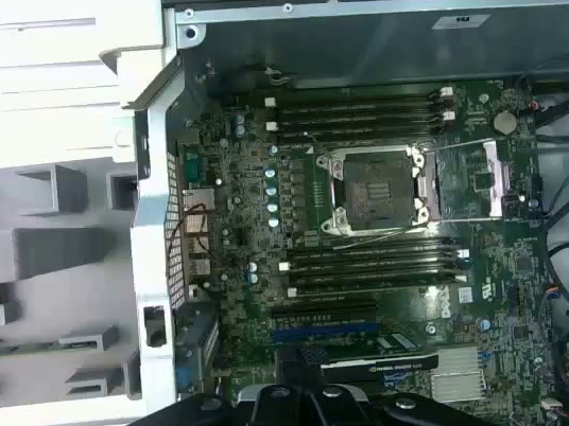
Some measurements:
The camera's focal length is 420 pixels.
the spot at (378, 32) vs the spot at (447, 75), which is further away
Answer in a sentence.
For the spot at (378, 32) versus the spot at (447, 75), the deeper object is the spot at (447, 75).

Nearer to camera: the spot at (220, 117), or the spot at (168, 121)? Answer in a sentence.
In the comparison between the spot at (220, 117) and the spot at (168, 121), the closer to the camera is the spot at (168, 121).

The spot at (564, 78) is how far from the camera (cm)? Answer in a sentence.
The distance from the camera to the spot at (564, 78) comes out to 38.1 cm.

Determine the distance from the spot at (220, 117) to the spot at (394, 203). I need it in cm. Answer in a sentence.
The segment joining the spot at (220, 117) and the spot at (394, 203) has a length of 16.6 cm.

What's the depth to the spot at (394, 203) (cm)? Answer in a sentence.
The spot at (394, 203) appears at a camera distance of 36.1 cm.

